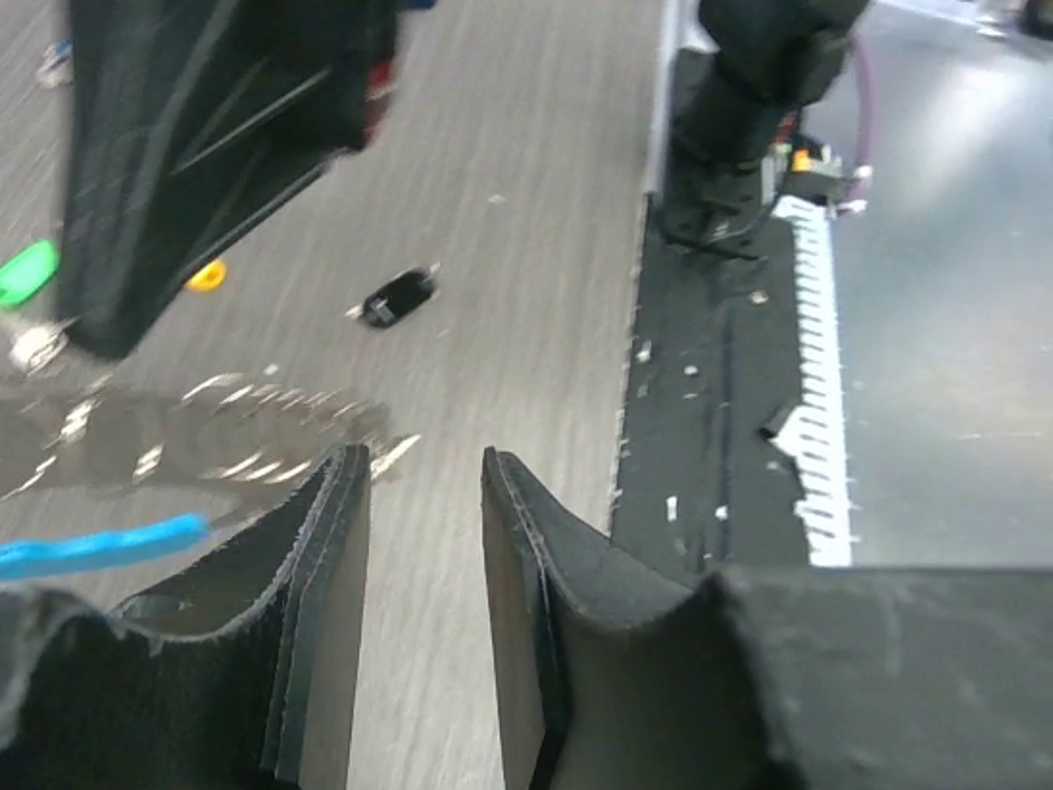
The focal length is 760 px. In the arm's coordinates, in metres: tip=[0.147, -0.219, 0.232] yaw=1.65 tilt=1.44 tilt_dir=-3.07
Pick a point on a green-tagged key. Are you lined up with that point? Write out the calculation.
Green-tagged key: pixel (18, 281)
Where the gripper would land if lowered straight down: (375, 669)
Offset right in the picture: about -0.199 m
Offset up in the picture: about 0.187 m
Picture right, in the arm's axes = (cos(yaw), sin(yaw)) = (cos(1.65), sin(1.65)) = (-0.079, 0.997)
Picture up, in the arm's axes = (-sin(yaw), cos(yaw)) = (-0.997, -0.079)
Move = offset right * picture right + offset up * picture up = -0.199 * (-0.079, 0.997) + 0.187 * (-0.997, -0.079) = (-0.171, -0.213) m
Target = tip + move = (0.147, -0.219) + (-0.171, -0.213) = (-0.024, -0.432) m
Distance to move = sqrt((-0.171)^2 + (-0.213)^2) = 0.273 m
Lined up (within 0.02 m)? 0.273 >= 0.02, so no
